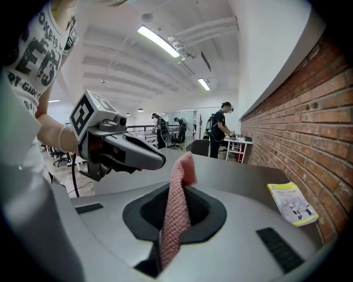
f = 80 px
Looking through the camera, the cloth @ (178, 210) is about 0.07 m away.
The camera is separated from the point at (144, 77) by 3.41 m.
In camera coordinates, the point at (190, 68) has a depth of 2.25 m.
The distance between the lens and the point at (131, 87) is 4.09 m.
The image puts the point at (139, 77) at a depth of 3.25 m.
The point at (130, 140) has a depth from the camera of 0.16 m.
